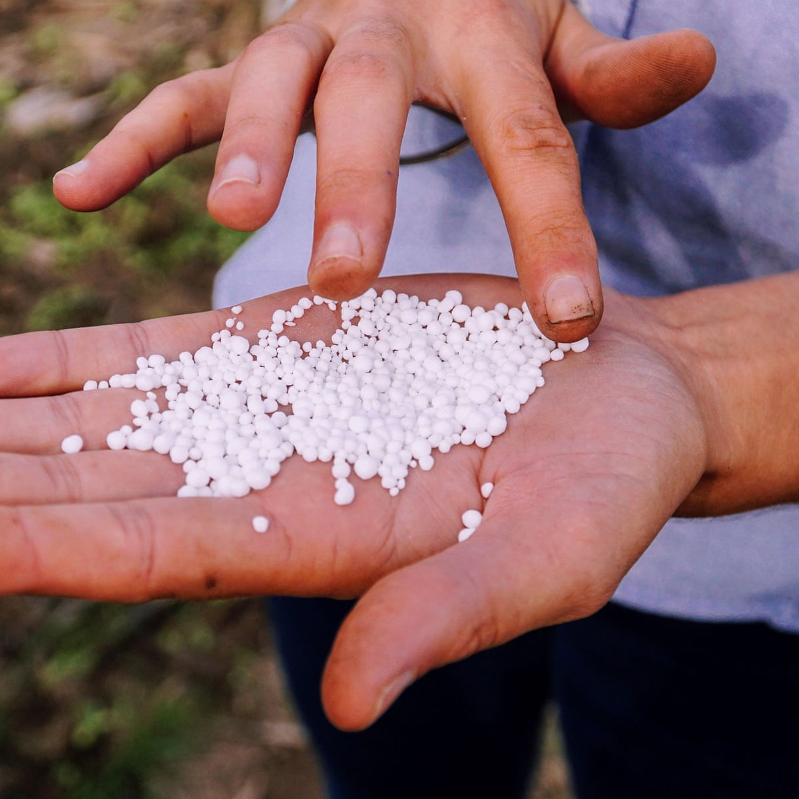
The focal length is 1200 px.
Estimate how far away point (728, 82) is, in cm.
27.2
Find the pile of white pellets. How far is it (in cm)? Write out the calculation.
Pixel: (338, 393)
Endpoints: (62, 445), (586, 345)
Span in pixels = √((586 - 62)² + (445 - 345)²) = 533 px
Physical span ≈ 12.0 cm
Distance = focal length × physical span / span in pixels = 1200 × 12.0 / 533 = 27.0 cm
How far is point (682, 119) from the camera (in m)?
0.281
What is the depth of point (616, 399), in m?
0.247
